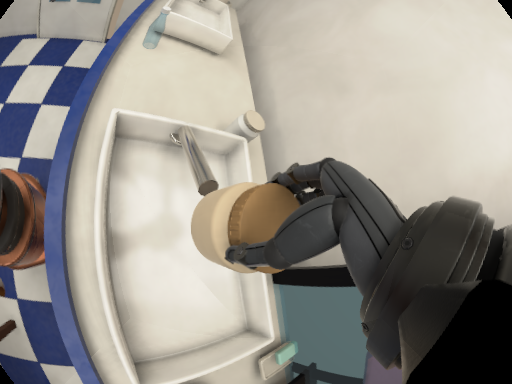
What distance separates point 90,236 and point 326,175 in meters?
0.399

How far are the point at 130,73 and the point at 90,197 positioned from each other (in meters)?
0.369

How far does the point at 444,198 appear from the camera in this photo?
293 millimetres

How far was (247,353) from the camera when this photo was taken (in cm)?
27.8

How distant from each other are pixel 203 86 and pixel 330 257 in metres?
0.706

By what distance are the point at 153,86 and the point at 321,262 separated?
0.755 metres

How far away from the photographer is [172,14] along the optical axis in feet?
1.300

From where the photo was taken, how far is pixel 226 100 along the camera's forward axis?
60.2 centimetres

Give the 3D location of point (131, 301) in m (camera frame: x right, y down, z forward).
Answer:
(-0.232, 0.204, 0.250)

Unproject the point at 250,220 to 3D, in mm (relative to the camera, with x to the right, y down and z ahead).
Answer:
(-4, 21, 135)

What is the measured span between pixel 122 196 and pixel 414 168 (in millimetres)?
683

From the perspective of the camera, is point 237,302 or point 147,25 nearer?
point 237,302

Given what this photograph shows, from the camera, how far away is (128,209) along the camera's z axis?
301mm

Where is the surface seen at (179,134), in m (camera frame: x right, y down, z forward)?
(-0.150, -0.113, 0.332)

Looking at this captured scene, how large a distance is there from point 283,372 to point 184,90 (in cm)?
99.6

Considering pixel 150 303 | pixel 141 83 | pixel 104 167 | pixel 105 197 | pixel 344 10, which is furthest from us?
pixel 344 10

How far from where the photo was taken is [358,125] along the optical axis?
0.487 meters

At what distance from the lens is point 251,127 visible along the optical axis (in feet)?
1.476

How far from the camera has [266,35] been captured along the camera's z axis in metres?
0.838

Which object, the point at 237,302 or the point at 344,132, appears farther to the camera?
the point at 344,132

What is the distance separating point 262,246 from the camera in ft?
0.332

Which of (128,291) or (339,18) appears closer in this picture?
(128,291)

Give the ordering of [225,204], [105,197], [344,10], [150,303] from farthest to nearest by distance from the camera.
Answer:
1. [344,10]
2. [150,303]
3. [105,197]
4. [225,204]
